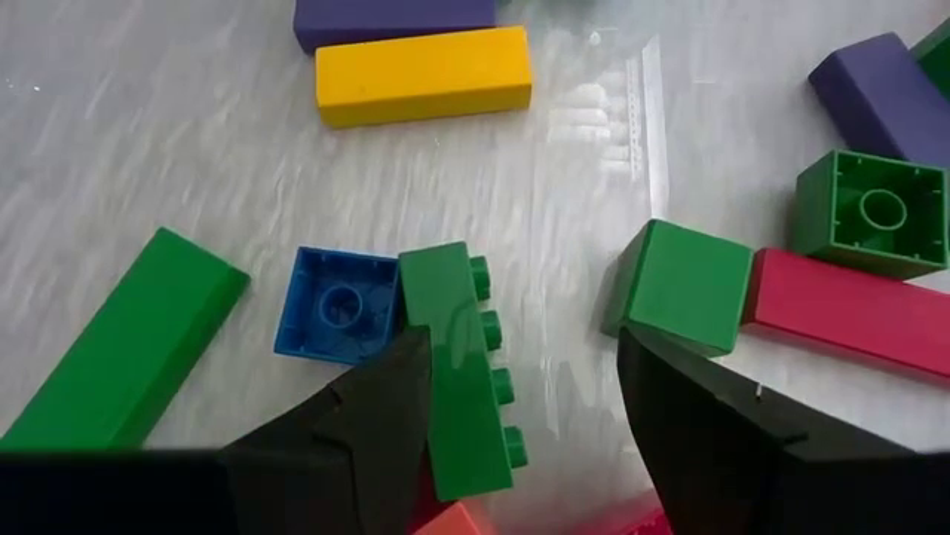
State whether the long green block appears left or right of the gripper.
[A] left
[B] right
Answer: A
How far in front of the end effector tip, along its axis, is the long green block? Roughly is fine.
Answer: 11 millimeters
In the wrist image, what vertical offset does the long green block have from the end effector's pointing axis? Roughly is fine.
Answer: 13 millimeters down
